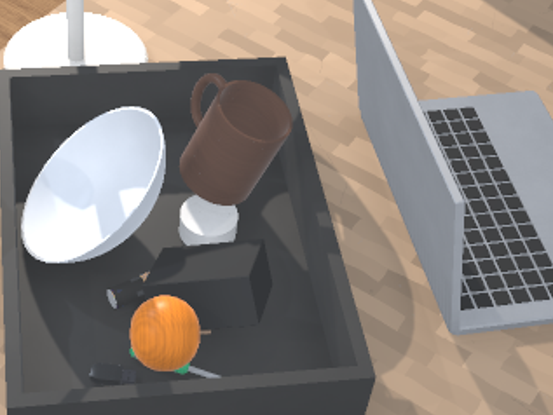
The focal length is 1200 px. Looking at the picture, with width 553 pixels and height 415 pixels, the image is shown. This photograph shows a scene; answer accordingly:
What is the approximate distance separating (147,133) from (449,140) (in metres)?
0.339

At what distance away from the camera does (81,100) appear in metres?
1.228

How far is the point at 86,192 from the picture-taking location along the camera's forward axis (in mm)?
1175

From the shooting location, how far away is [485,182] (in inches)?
49.10

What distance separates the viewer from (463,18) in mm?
1448

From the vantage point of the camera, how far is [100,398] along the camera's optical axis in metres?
0.950

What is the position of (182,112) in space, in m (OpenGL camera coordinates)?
(-0.100, 0.101, -1.268)

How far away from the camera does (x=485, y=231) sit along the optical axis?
3.942 feet

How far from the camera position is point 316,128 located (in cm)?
129.3

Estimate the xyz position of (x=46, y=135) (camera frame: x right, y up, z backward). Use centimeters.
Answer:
(-24.1, 7.6, -123.8)

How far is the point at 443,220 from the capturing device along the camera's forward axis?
1.031 metres

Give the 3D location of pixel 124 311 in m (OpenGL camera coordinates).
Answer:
(-0.140, -0.096, -1.099)

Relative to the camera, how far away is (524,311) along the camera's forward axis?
44.88 inches

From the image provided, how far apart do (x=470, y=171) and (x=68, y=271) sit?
1.411ft

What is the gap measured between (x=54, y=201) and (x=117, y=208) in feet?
0.246
